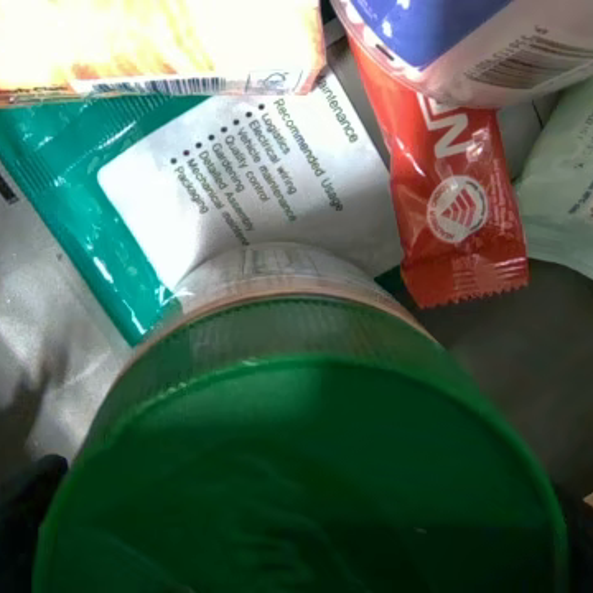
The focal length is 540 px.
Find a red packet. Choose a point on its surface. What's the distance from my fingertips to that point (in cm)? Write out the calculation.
Where the fingertips would meet: pixel (266, 485), depth ~ 9.5 cm
Red packet: pixel (450, 178), depth ~ 11.9 cm
Forward = object depth - fingertip depth = 11.9 - 9.5 = 2.4 cm
Right of the fingertips ~ 4.0 cm
Down from the fingertips ~ -6.0 cm
Distance = sqrt(forward**2 + right**2 + down**2) = sqrt(2.4**2 + 4.0**2 + (-6.0)**2) = 7.6 cm
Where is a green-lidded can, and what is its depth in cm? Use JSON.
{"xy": [303, 462], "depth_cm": 6.3}
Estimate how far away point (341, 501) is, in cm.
6.4
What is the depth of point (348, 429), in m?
0.062
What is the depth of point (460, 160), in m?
0.118
